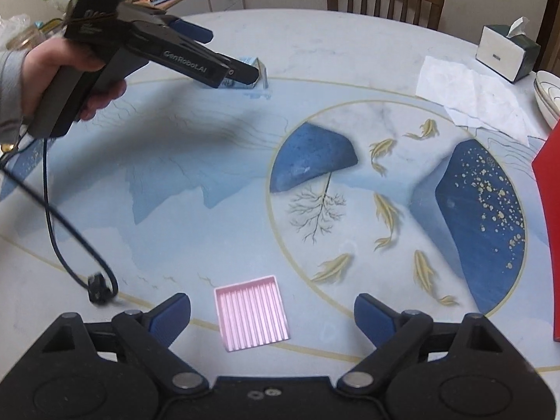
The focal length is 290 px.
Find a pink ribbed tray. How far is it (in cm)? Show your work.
Location: (251, 310)
Edge pixels: (219, 321), (283, 307)
Size in pixels = sqrt((283 - 219)**2 + (321 - 307)**2) = 66 px
True size ~ 4.4 cm
Depth = focal length * true size / size in pixels = 290 * 4.4 / 66 = 19.3 cm
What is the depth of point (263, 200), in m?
0.230
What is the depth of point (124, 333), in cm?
7.1
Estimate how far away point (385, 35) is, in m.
0.385
